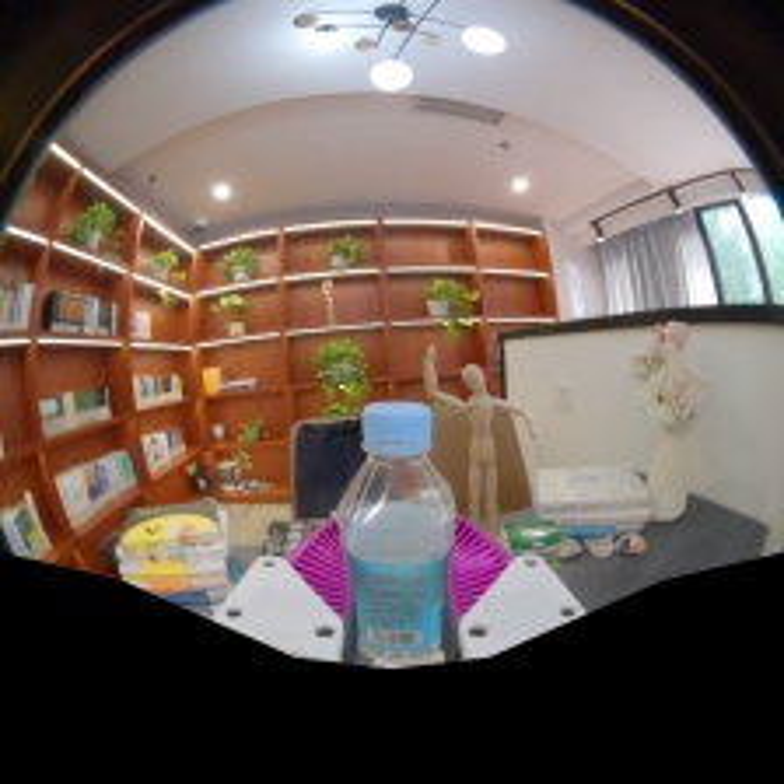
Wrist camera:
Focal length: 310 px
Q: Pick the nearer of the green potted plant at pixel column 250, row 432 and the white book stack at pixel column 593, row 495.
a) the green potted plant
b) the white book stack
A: b
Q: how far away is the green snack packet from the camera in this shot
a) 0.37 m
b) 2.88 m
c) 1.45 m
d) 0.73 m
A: a
